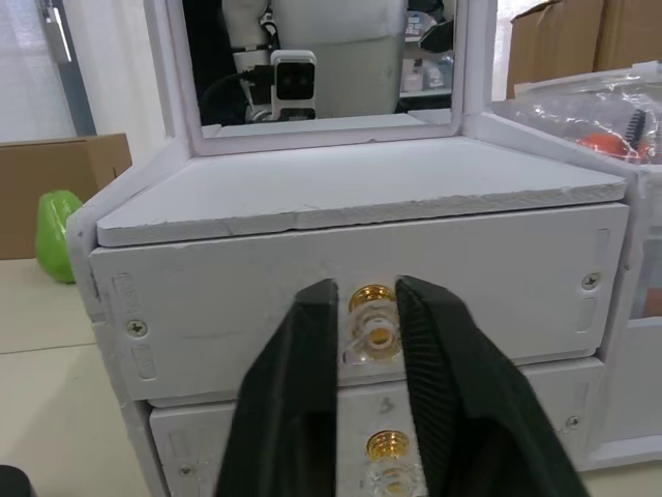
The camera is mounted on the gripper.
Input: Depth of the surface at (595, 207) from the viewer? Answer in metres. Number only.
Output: 0.115
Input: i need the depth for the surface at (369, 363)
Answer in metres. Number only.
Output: 0.123
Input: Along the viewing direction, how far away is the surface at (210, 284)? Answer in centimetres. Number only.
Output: 11.3
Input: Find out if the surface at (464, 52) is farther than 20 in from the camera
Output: no
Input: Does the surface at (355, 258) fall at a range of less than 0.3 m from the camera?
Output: yes
